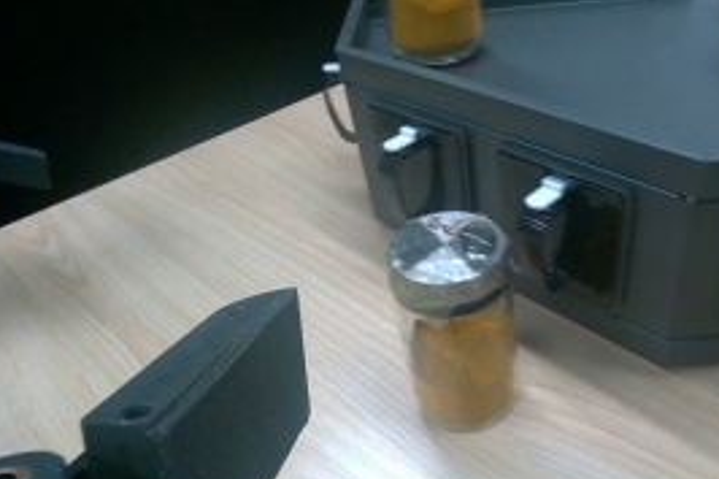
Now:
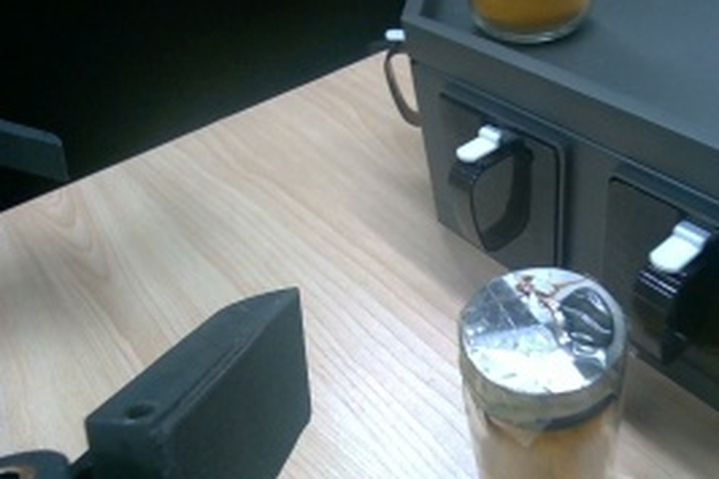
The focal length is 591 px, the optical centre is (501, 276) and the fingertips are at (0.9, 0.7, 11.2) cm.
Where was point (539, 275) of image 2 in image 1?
[445, 215]
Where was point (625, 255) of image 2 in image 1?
[513, 208]
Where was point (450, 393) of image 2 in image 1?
[390, 342]
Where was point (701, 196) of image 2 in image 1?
[559, 156]
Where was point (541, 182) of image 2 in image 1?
[450, 163]
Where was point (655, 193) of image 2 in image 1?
[528, 158]
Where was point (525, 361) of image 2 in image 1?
[433, 265]
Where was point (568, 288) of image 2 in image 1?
[465, 222]
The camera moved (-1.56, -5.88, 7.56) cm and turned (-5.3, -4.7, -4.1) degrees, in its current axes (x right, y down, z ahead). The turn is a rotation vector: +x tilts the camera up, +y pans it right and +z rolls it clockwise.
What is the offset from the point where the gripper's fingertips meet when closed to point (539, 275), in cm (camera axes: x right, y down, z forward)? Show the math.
Same point in image 1: (445, 215)
Lens distortion: small
Corrected for the turn = (445, 215) rotated by (5.3, 4.7, 4.1) degrees = (500, 157)
Disparity in y = 157 - 275 = -118 px
Pixels from centre = 157 - 276 = -119 px
Depth = (focal length * move down - pixels from centre * move ahead) / disparity = (591 * (-5.88) - (-119) * 7.56) / (-118) = (-3475.08 - (-899.64)) / (-118) = -2575.44 / (-118) = 21.8 cm
Right of the camera = (x - centre x) * depth / focal length = (539 - 501) * 21.8 / 591 = 1.4 cm
Down from the camera = (y - centre y) * depth / focal length = (275 - 276) * 21.8 / 591 = 0.0 cm
Offset = (right, down, depth) - fingertips = (1.4, 0.0, 21.8) - (0.9, 0.7, 11.2) = (0.5, -0.7, 10.6) cm
Between the fingers? no
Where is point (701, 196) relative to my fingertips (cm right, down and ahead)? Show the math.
Same point in image 1: (559, 156)
Lens distortion: small
Corrected for the turn = (559, 156) rotated by (5.3, 4.7, 4.1) degrees = (621, 102)
Disparity in y = 102 - 196 = -94 px
Pixels from centre = 102 - 276 = -174 px
Depth = (focal length * move down - pixels from centre * move ahead) / disparity = (591 * (-5.88) - (-174) * 7.56) / (-94) = (-3475.08 - (-1315.44)) / (-94) = -2159.64 / (-94) = 23.0 cm
Right of the camera = (x - centre x) * depth / focal length = (701 - 501) * 23.0 / 591 = 7.8 cm
Down from the camera = (y - centre y) * depth / focal length = (196 - 276) * 23.0 / 591 = -3.1 cm
Offset = (right, down, depth) - fingertips = (7.8, -3.1, 23.0) - (0.9, 0.7, 11.2) = (6.9, -3.8, 11.8) cm
Between the fingers? no
